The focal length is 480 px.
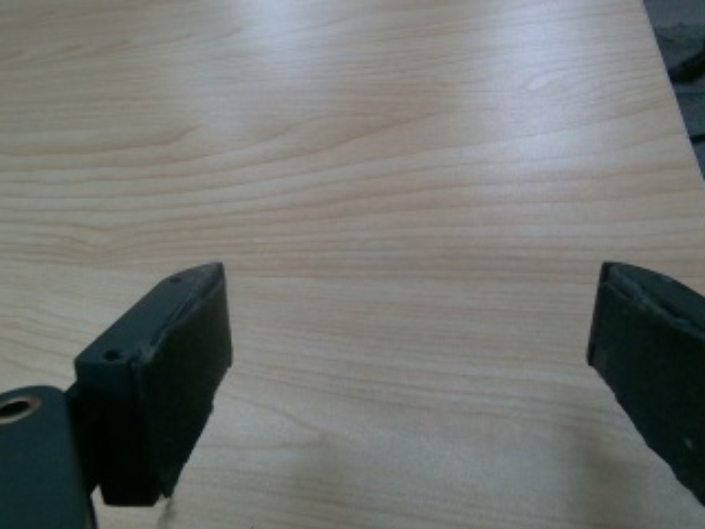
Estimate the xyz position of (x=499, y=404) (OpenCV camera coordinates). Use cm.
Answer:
(3.6, 3.4, 11.6)

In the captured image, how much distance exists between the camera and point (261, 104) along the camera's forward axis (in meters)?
0.23

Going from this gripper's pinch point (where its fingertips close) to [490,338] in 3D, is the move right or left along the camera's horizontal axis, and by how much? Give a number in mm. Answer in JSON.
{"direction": "right", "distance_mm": 24}

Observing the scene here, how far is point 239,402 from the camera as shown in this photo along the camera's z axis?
0.13 metres

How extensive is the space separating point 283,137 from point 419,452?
143mm

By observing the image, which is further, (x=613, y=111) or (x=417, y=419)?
(x=613, y=111)

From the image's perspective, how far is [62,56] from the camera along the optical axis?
12.48 inches

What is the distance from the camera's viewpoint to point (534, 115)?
18.1cm

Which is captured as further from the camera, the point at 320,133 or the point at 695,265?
the point at 320,133

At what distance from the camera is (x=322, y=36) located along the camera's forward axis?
10.24 inches

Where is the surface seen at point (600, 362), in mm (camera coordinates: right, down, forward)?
(49, 19, 92)

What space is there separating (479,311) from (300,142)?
0.360ft

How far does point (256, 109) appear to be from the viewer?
0.740 feet

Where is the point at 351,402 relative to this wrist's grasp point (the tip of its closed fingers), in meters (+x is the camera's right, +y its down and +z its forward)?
(-0.014, 0.029, 0.013)

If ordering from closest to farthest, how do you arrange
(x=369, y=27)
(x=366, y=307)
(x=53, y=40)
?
1. (x=366, y=307)
2. (x=369, y=27)
3. (x=53, y=40)

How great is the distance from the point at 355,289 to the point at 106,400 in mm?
89

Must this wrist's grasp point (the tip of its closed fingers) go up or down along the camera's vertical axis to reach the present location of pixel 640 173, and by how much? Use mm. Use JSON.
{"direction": "up", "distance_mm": 36}

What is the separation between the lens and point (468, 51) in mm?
220

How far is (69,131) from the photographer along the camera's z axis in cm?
25.0

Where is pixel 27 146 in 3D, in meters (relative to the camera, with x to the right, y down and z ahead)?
(-0.165, -0.060, 0.248)

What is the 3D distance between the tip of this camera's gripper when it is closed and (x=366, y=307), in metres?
0.03

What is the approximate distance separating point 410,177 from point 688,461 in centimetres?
12.5

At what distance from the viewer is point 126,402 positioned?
0.215 feet

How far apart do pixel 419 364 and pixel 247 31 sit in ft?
0.79

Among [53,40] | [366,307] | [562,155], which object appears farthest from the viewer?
[53,40]

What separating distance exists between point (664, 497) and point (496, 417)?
0.04m

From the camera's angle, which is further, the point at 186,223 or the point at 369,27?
the point at 369,27
